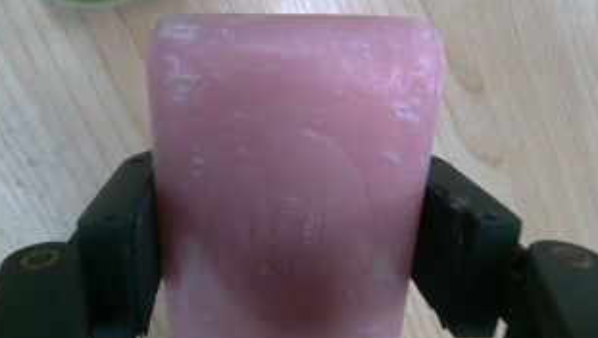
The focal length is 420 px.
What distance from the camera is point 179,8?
138mm

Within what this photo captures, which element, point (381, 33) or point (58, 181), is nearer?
point (381, 33)

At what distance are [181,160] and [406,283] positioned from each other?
0.165ft

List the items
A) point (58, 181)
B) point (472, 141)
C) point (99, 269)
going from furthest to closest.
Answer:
1. point (472, 141)
2. point (58, 181)
3. point (99, 269)

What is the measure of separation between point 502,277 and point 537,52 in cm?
12.0

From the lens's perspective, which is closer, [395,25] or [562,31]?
[395,25]

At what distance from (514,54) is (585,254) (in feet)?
0.36

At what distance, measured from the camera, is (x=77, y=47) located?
13.4cm

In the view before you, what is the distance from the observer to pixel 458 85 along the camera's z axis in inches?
6.39

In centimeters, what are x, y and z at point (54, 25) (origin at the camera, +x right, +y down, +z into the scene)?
(-8.2, -4.8, 13.1)

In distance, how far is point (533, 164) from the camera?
17.6 cm

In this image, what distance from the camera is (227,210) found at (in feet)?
0.24

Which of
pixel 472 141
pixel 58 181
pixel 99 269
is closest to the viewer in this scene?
pixel 99 269

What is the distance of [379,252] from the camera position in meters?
0.08

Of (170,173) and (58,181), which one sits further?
(58,181)

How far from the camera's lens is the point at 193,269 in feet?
0.26

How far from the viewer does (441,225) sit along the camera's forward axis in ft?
0.26

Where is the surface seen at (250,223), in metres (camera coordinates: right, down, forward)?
(-0.009, 0.010, 0.075)

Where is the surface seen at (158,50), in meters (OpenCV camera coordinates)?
(-0.023, -0.019, 0.066)

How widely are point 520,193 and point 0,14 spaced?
0.20 meters

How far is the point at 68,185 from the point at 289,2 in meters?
0.10

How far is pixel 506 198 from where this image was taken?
0.18 m

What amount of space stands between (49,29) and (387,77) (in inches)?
4.72
